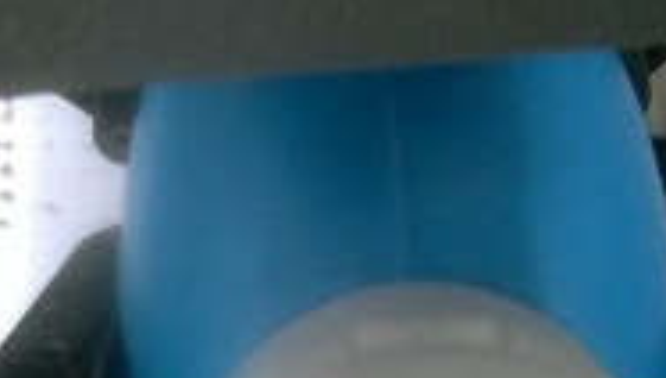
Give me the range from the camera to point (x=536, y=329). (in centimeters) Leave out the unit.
6.4
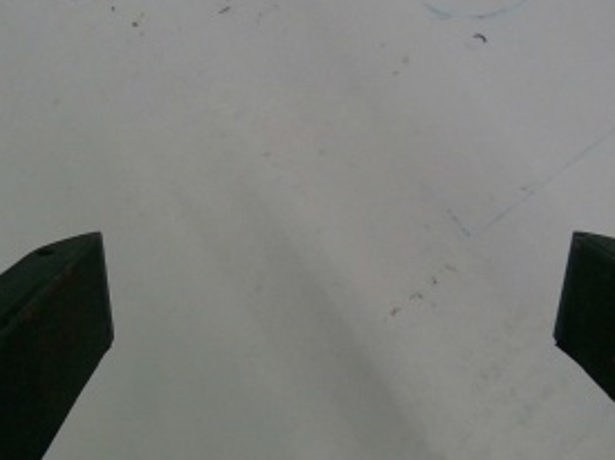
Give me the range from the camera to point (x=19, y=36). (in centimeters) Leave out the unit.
21.4
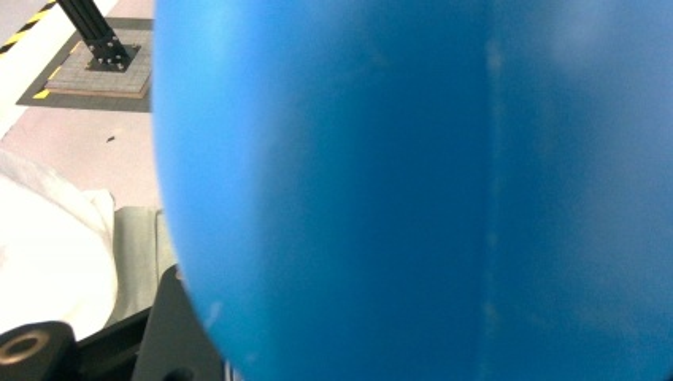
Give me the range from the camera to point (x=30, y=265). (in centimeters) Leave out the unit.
30.0
